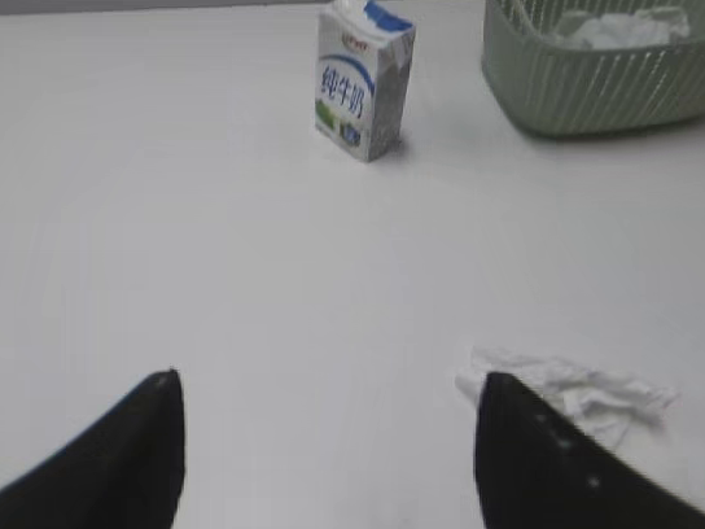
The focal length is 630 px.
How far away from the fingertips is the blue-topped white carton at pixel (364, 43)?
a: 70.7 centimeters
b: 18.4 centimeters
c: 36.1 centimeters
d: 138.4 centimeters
c
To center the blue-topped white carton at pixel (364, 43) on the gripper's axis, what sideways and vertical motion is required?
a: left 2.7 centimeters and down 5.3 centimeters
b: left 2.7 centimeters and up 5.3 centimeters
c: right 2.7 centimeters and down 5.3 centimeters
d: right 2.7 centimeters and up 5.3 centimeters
d
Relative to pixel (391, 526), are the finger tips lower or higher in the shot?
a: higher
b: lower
a
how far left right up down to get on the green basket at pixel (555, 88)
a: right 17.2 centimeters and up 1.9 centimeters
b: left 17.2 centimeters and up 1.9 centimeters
a
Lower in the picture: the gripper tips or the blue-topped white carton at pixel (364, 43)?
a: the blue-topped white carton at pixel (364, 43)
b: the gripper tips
b
